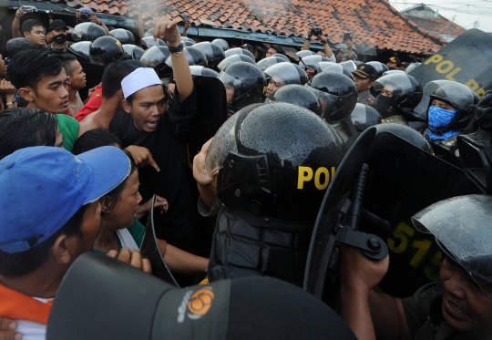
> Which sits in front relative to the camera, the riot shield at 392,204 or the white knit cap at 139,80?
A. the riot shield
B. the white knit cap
A
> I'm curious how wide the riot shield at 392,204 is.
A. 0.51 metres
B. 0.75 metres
A
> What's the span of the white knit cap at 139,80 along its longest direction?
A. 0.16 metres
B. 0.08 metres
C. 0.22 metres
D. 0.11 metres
A
